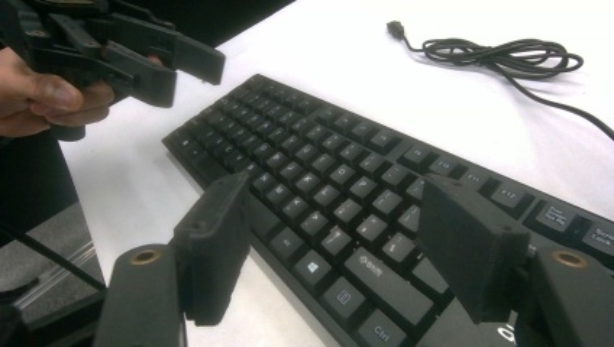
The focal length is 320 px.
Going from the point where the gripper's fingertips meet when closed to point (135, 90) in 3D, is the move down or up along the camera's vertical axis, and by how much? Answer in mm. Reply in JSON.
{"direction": "up", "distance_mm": 55}

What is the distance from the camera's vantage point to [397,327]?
0.457ft

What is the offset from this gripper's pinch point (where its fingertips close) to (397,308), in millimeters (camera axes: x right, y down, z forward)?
(33, 56, 32)

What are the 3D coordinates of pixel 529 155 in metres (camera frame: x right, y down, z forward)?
(0.147, -0.012, 0.206)

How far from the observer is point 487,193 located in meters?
0.17

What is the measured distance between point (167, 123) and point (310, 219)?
0.25 metres

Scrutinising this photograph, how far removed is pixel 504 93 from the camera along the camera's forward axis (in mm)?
253

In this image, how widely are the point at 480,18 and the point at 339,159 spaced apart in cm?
26.5

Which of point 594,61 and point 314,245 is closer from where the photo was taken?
point 314,245

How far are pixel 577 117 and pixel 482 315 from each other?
21.8 centimetres

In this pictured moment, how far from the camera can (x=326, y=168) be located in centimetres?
21.7

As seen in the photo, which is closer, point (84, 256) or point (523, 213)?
point (523, 213)

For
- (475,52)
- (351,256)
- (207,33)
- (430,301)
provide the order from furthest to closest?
(207,33), (475,52), (351,256), (430,301)

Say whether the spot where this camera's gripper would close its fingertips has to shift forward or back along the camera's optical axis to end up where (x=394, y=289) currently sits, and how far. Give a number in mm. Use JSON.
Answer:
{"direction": "forward", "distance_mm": 38}

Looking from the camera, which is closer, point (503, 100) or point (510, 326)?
point (510, 326)

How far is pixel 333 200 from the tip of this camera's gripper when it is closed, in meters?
0.09

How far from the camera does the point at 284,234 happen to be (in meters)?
0.19

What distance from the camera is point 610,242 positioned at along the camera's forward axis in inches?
5.40

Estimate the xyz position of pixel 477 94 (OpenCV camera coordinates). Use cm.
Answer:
(14.2, -6.6, 26.1)

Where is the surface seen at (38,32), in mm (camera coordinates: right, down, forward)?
(-147, -77, 171)

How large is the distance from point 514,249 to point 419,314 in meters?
0.09

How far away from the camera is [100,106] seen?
0.26m

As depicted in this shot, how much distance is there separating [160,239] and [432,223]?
0.713ft

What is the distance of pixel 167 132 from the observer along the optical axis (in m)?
0.35

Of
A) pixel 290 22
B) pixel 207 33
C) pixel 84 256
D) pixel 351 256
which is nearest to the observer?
pixel 351 256

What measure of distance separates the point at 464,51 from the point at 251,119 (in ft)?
0.69

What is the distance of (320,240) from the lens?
0.602ft
